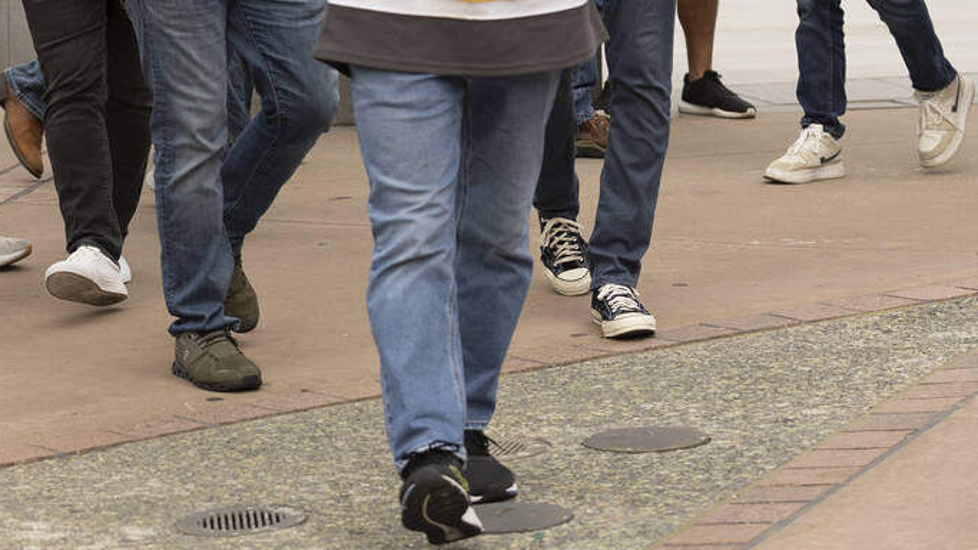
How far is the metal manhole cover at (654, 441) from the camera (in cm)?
904.0
